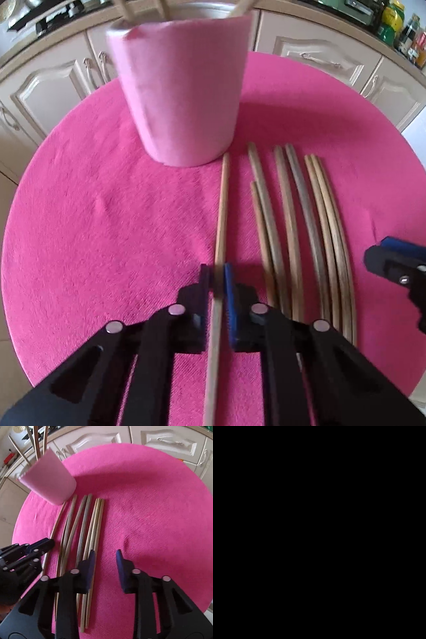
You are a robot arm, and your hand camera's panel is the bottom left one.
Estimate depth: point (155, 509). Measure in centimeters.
14.1 cm

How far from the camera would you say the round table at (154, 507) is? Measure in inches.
5.6 in

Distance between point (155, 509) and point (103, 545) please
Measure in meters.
0.099 m

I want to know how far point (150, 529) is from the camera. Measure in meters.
0.137 m

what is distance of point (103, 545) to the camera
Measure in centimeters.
14.9 cm

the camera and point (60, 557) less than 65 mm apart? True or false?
false

